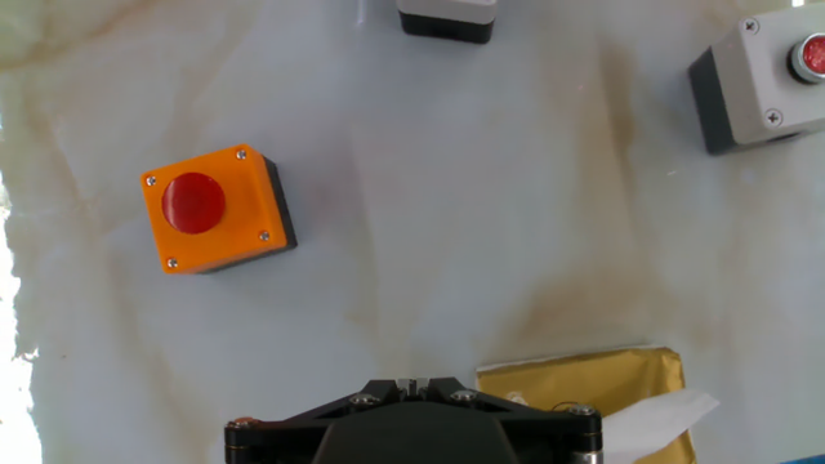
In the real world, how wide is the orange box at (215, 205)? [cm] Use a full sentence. In reality, the orange box at (215, 205) is 9.4 centimetres wide.
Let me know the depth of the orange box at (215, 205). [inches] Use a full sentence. Looking through the camera, the orange box at (215, 205) is about 14.9 inches away.
